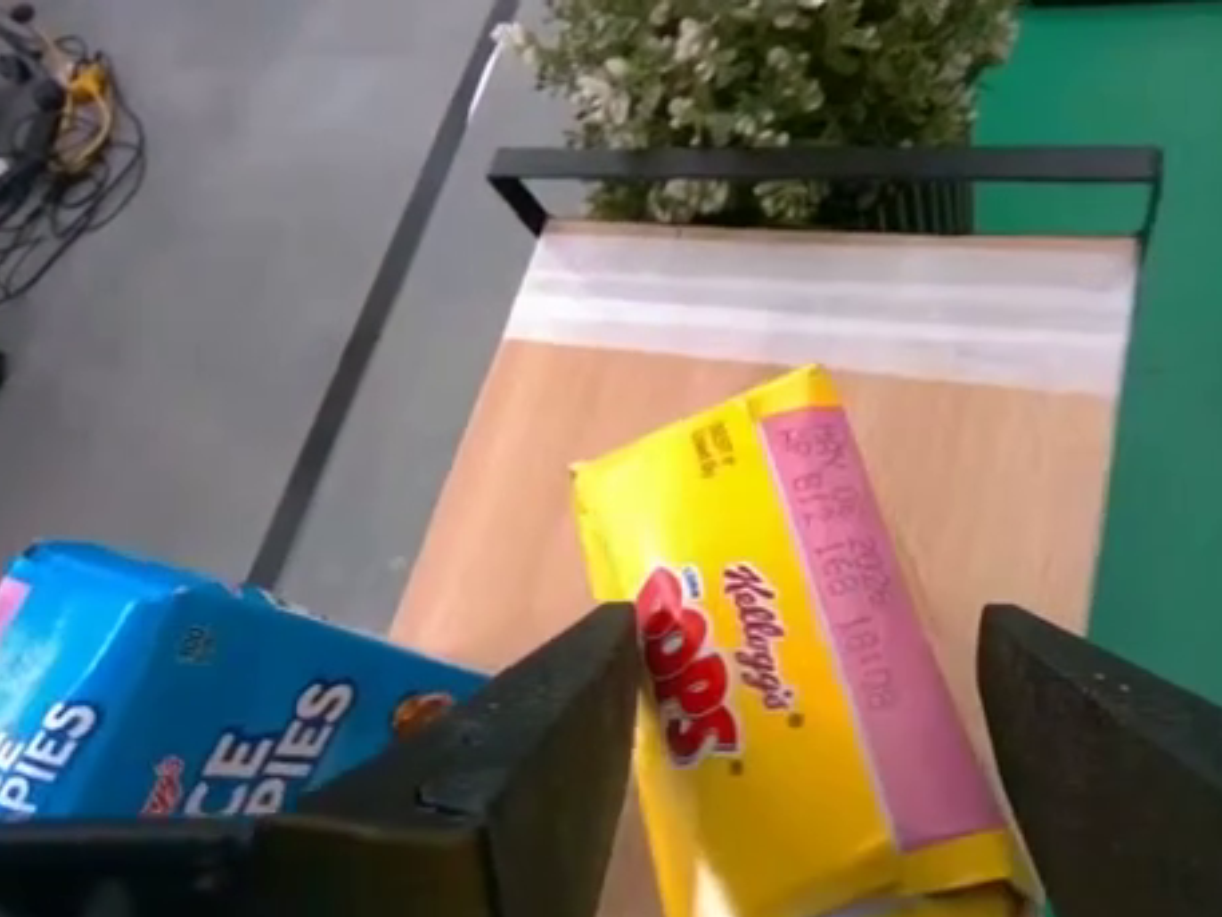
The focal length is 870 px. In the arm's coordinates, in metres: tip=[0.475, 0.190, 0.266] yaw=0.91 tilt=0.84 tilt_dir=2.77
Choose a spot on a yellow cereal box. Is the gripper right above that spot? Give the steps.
Yellow cereal box: pixel (779, 656)
Spot straight below the gripper: (812, 640)
Error right in the picture ≈ -0.002 m
Error up in the picture ≈ -0.004 m
Picture right, in the arm's axes = (cos(yaw), sin(yaw)) = (cos(0.91), sin(0.91)) = (0.614, 0.790)
Picture up, in the arm's axes = (-sin(yaw), cos(yaw)) = (-0.790, 0.614)
Move = error right · picture right + error up · picture up = -0.002 · (0.614, 0.790) + (-0.004) · (-0.790, 0.614) = (0.002, -0.004) m
Target = tip + move = (0.475, 0.190) + (0.002, -0.004) = (0.477, 0.186) m
Length of the move = √(0.002² + (-0.004)²) = 0.004 m
Lined up (within 0.02 m)? 0.004 < 0.02, so yes
